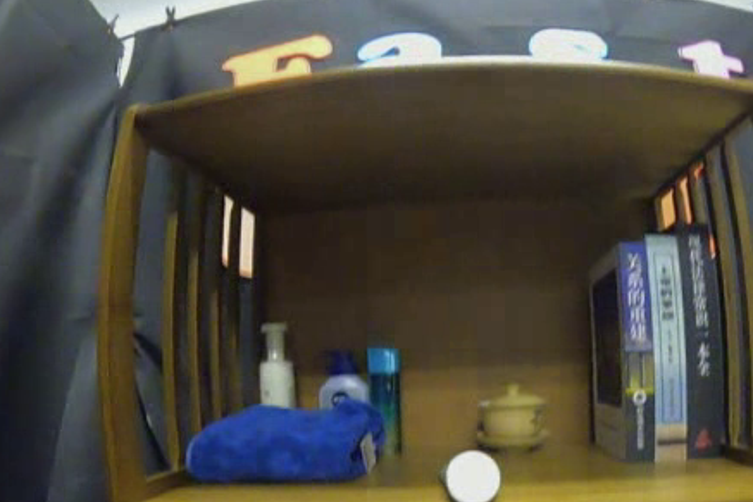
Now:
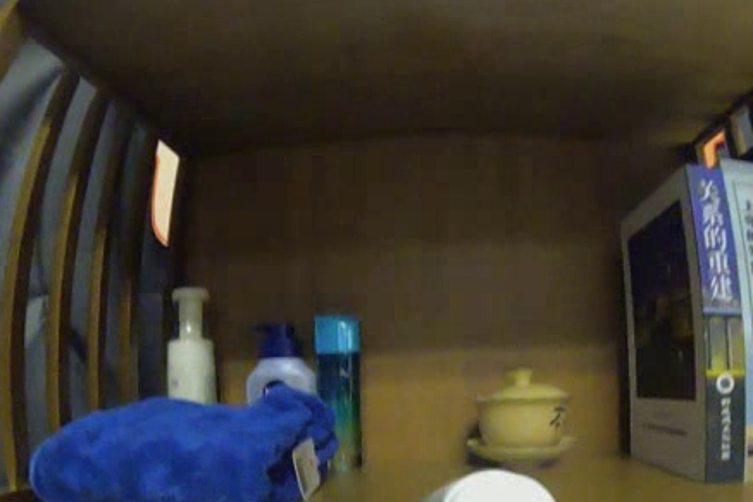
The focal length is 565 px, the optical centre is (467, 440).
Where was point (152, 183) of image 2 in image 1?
[239, 240]
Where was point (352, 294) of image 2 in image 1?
[392, 324]
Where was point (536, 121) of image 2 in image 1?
[527, 190]
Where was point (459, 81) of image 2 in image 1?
[466, 168]
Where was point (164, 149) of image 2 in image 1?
[245, 213]
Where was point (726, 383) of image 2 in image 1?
[640, 397]
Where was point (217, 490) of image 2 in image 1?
[321, 466]
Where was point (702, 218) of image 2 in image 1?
[627, 282]
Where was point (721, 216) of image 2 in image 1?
[641, 280]
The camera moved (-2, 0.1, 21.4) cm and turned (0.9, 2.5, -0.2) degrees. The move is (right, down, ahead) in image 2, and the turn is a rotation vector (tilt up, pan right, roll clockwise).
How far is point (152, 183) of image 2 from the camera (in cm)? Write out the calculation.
Same point in image 1: (239, 240)
Lens distortion: too large to triangulate
Depth by eye ≈ 43.8 cm
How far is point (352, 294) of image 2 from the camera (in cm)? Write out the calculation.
Same point in image 1: (392, 324)
Lens distortion: too large to triangulate
Depth by eye ≈ 54.9 cm
